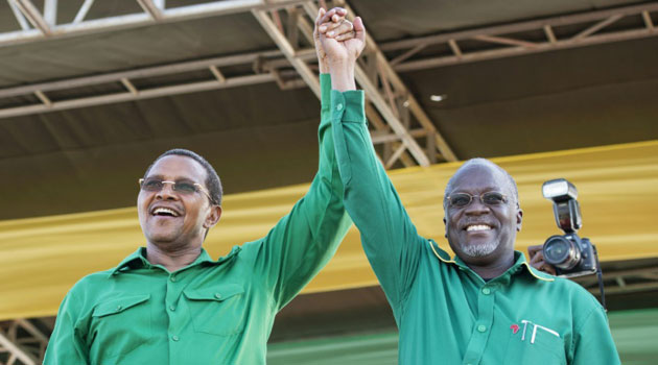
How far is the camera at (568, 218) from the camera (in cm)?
712.9
